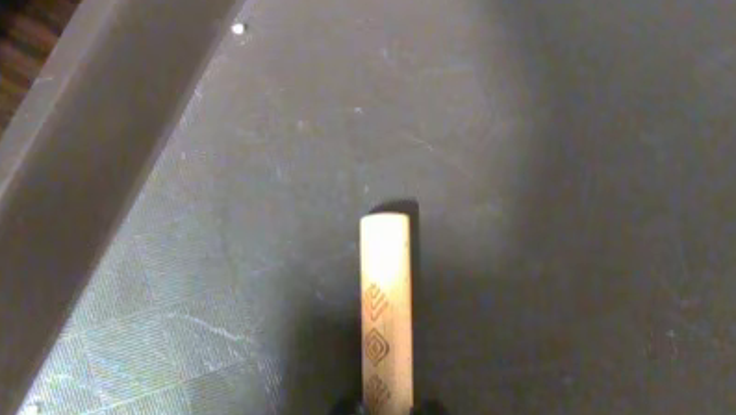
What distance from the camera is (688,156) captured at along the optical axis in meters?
0.103

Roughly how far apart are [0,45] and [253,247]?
0.049 m

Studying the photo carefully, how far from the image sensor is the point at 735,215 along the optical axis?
10.2cm

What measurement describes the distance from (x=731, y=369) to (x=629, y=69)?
0.179 ft

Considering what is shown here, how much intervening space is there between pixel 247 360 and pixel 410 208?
3.6 cm

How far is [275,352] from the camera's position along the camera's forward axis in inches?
3.82

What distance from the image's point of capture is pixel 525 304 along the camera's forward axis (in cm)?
9.9

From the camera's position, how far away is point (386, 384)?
0.092 m

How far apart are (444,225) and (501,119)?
0.021 m

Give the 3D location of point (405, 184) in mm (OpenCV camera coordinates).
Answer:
(6, -4, 100)

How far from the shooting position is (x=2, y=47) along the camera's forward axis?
0.094 meters

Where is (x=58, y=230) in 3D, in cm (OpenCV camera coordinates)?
(-4.5, 0.3, 8.8)

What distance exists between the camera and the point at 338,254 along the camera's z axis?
9.9cm

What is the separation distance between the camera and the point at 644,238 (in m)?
0.101

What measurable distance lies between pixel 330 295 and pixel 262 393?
19 mm

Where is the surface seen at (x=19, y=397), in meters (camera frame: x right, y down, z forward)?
(-0.054, 0.030, 0.094)

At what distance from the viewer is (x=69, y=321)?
96mm

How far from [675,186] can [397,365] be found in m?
0.057
